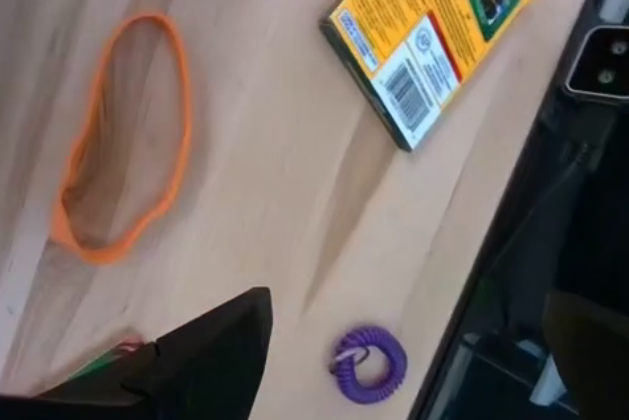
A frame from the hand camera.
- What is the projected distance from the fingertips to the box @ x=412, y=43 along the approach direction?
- Roughly 10.3 centimeters.
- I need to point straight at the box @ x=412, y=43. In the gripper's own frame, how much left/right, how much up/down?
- 0.8 centimeters right / 7.2 centimeters up.
